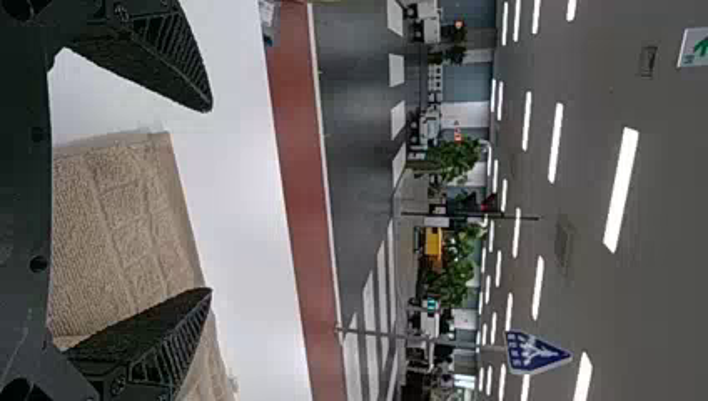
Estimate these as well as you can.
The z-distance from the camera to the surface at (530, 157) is 7687 mm.
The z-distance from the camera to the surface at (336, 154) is 3501 mm.
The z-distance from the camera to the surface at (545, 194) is 6427 mm.
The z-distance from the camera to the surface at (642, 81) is 3225 mm.
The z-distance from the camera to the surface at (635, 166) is 3288 mm.
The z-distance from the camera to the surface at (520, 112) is 8931 mm.
